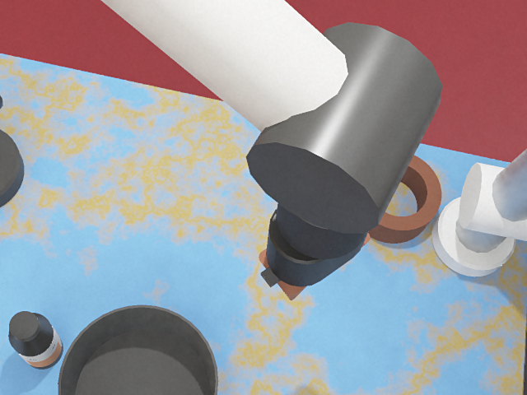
Relative to the camera, point <329, 334> is deeper than the bottle at pixel <34, 340> by 137 mm.
In camera coordinates, point <381, 111> has a depth of 434 mm.
Looking at point <115, 75> and point <138, 364>, what sits nearer the lens is point <138, 364>.
Measured from the camera, point <21, 306> is 933 mm away.
The camera sees point <313, 177> at a depth of 439 mm.
The z-distance from the camera to point <460, 173> is 1062 mm.
In the real scene, point <115, 75> and the bottle at pixel <34, 340> are separated by 1423 mm, point to point.
The 3D distance between point <329, 334> and point <460, 173> comes to 301 mm.
